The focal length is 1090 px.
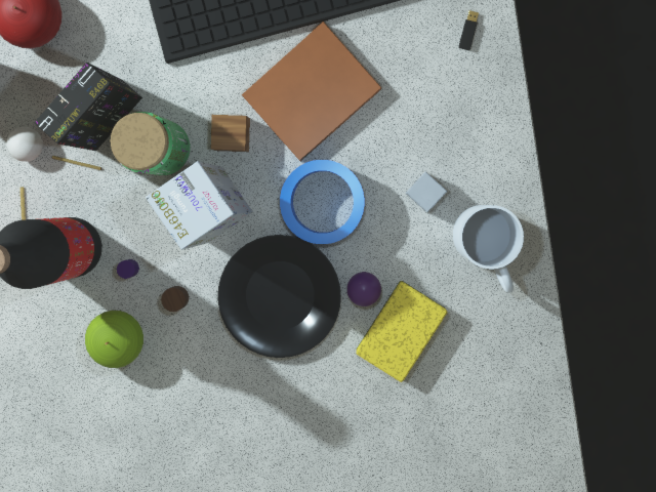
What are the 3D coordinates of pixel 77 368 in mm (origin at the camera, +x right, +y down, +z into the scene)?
(-317, 155, 1386)

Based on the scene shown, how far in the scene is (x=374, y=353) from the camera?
1.343 meters

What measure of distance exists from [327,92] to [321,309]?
26.7 cm

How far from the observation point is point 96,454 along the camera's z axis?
4.560ft

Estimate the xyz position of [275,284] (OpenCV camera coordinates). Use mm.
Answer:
(-66, 48, 1369)

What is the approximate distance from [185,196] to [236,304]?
0.234 metres

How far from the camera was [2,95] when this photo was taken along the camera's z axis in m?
1.375

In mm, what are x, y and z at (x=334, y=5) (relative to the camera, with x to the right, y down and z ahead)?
(8, -294, 1339)

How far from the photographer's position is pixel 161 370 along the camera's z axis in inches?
54.43

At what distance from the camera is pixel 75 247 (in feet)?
4.112

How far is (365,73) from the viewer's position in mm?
1337

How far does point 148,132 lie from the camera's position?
122.0 cm

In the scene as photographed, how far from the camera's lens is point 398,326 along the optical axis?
134.0cm

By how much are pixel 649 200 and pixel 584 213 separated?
0.436 feet

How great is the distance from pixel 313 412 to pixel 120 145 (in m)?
0.416

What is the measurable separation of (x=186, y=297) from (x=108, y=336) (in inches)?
4.19

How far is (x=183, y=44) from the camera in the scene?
1.351 meters

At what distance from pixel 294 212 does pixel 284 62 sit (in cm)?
18.5
